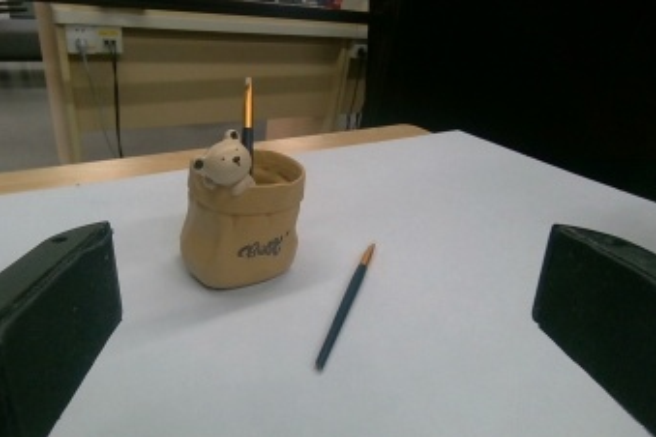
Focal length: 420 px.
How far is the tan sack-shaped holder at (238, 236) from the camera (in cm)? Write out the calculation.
Real size: about 7.1 cm
Edge pixels: (189, 213), (295, 225)
Apparent size = sqrt((295 - 189)^2 + (225 - 213)^2) = 107 px
Depth = focal length * real size / apparent size = 420 * 7.1 / 107 = 27.9 cm
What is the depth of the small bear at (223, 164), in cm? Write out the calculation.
Real size: about 3.1 cm
Edge pixels: (212, 147), (243, 192)
Apparent size = sqrt((243 - 212)^2 + (192 - 147)^2) = 55 px
Depth = focal length * real size / apparent size = 420 * 3.1 / 55 = 23.7 cm
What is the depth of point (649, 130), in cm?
84.3
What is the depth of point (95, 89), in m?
1.453
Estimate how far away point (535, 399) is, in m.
0.235
